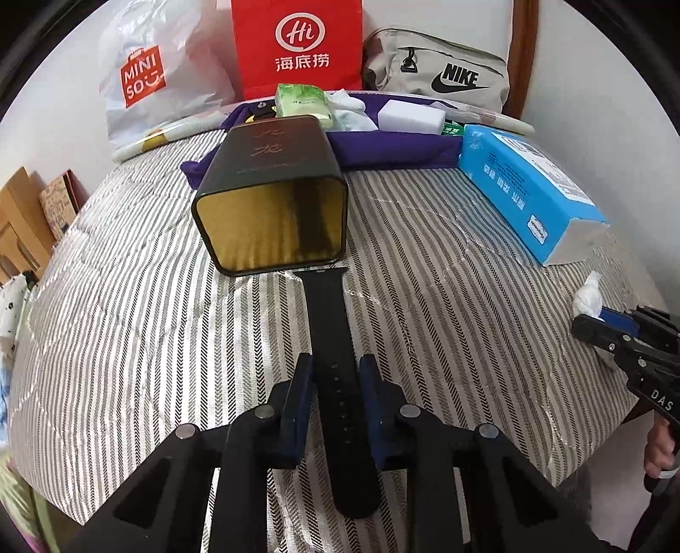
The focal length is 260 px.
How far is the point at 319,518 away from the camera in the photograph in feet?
0.274

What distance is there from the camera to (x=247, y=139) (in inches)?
5.74

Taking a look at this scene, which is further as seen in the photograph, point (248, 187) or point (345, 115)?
point (345, 115)

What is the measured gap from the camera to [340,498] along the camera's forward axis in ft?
0.290

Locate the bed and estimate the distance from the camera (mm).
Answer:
[128, 323], 137 mm

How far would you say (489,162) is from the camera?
192mm

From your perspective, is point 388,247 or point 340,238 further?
point 388,247

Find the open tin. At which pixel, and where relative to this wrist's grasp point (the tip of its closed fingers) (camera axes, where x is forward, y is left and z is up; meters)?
(272,200), offset (-0.012, 0.031, 0.081)

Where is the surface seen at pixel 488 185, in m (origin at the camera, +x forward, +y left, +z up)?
(0.206, -0.148, 0.108)

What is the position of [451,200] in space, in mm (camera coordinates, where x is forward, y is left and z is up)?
(211, -106, 87)

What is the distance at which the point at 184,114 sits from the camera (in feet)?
0.992

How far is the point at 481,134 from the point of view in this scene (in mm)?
189

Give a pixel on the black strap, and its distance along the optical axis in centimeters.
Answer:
(336, 379), 11.8 centimeters

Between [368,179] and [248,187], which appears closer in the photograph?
[248,187]

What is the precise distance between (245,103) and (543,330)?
44.7cm

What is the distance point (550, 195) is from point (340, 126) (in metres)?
0.235

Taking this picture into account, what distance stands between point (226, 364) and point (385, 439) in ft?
0.306

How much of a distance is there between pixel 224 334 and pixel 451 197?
8.66 inches

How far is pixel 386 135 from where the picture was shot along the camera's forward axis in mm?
211

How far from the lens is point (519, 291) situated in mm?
153
